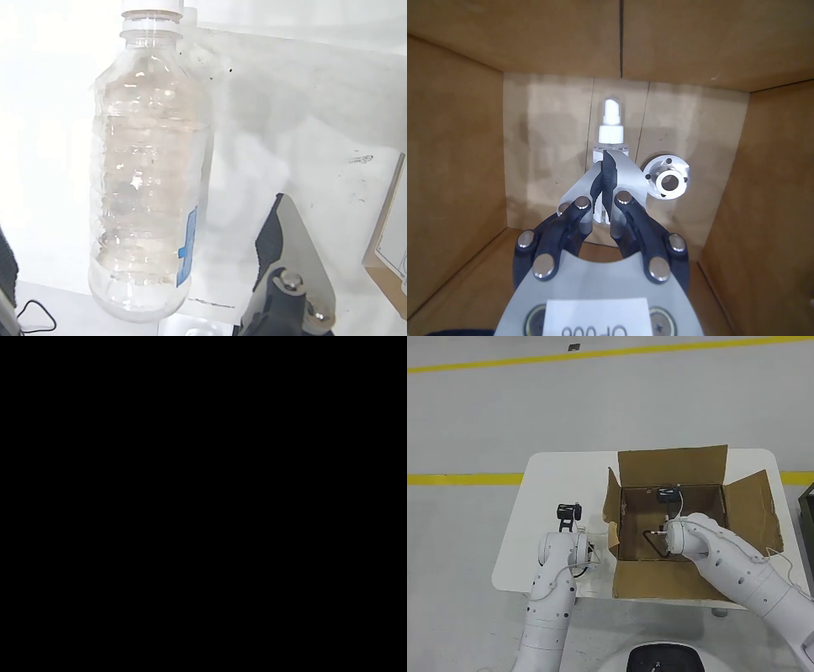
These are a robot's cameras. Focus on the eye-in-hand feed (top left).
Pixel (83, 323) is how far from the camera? It's roughly 97.3 cm from the lens.
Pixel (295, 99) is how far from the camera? It's roughly 18.8 cm from the lens.
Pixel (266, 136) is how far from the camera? It's roughly 19.5 cm from the lens.
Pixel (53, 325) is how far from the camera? It's roughly 97.7 cm from the lens.
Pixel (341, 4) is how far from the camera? It's roughly 17.3 cm from the lens.
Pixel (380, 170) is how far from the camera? It's roughly 20.4 cm from the lens.
